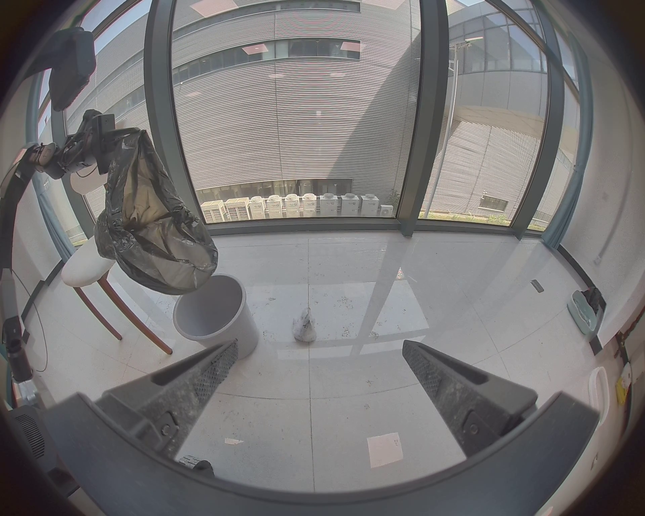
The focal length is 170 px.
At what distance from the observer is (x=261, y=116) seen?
73.3 centimetres

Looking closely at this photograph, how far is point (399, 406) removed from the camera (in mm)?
407

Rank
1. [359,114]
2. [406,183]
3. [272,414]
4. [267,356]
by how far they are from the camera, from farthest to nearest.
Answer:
[406,183]
[359,114]
[267,356]
[272,414]

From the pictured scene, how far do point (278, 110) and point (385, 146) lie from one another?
63.0cm

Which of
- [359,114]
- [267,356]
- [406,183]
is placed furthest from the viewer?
[406,183]

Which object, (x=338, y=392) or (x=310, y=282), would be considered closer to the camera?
(x=338, y=392)

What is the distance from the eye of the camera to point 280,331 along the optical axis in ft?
2.020

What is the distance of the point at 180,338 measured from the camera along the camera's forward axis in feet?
1.780

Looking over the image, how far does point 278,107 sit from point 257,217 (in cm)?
67.2

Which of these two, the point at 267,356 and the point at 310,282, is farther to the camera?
the point at 310,282

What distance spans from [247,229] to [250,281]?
0.423m

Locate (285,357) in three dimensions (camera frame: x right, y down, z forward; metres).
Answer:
(-0.126, 0.345, 0.544)

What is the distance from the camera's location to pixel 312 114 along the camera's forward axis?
2.474 feet

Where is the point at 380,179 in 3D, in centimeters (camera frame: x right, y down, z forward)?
(36.8, -49.1, 101.0)

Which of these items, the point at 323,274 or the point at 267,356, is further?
the point at 323,274

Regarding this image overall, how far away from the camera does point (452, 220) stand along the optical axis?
1193 millimetres

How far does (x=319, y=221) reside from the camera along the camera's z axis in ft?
3.571

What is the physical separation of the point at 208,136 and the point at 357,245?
1082mm

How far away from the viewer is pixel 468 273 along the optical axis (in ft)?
2.724

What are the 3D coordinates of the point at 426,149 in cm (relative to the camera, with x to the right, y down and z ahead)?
(56.0, -58.0, 75.4)

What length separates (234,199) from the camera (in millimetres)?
1012

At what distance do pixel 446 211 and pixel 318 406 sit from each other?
1.464 metres

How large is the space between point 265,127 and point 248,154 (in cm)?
17.9
